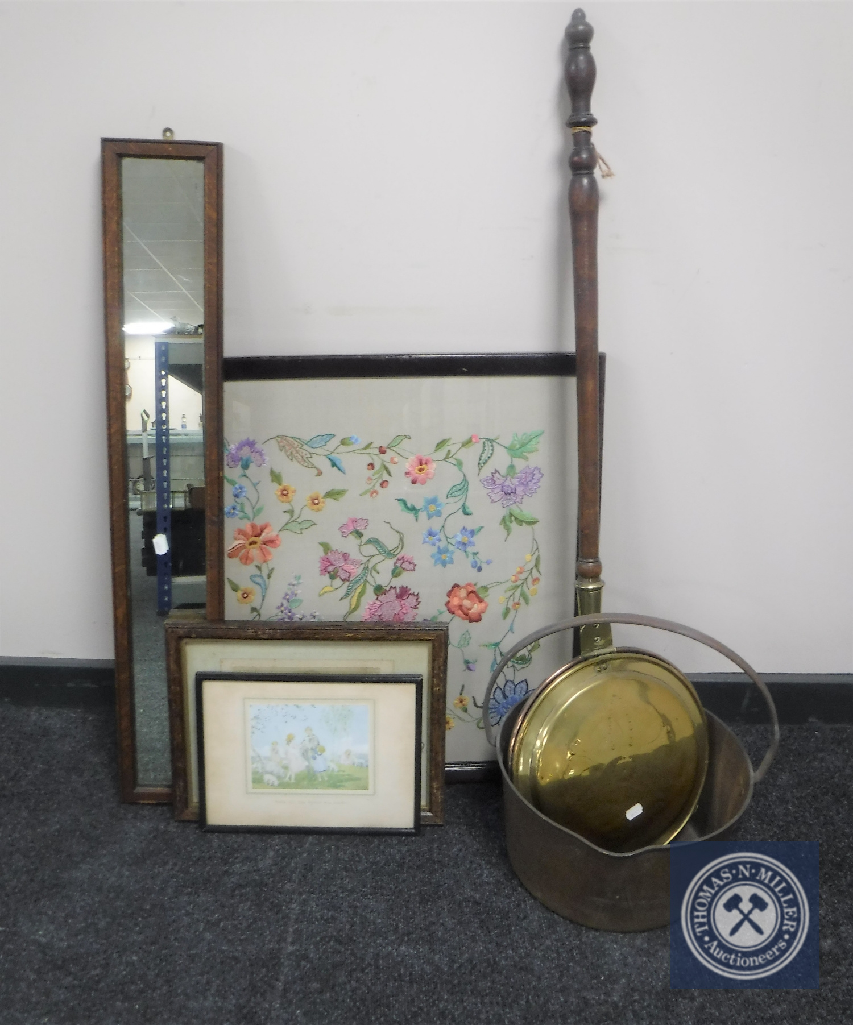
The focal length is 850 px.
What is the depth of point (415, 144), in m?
1.261
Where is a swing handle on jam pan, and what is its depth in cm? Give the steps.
Location: (655, 626)
Edges: (516, 644), (766, 686)
Apparent size = √((766 - 516)² + (686 - 644)²) = 254 px
Actual size ≈ 32.9 cm
Depth = focal length · actual size / apparent size = 850 · 32.9 / 254 = 110.1 cm
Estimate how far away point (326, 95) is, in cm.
125.1
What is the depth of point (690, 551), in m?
1.379
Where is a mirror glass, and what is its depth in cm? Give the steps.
Location: (162, 423)
Edges: (157, 782), (167, 162)
Apparent size = √((167 - 157)² + (782 - 162)²) = 620 px
Actual size ≈ 90.2 cm
Depth = focal length · actual size / apparent size = 850 · 90.2 / 620 = 123.7 cm
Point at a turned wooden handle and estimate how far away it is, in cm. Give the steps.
Location: (582, 290)
Edges: (578, 7), (591, 577)
Apparent size = √((591 - 578)² + (577 - 7)²) = 570 px
Actual size ≈ 81.1 cm
Depth = focal length · actual size / apparent size = 850 · 81.1 / 570 = 120.9 cm
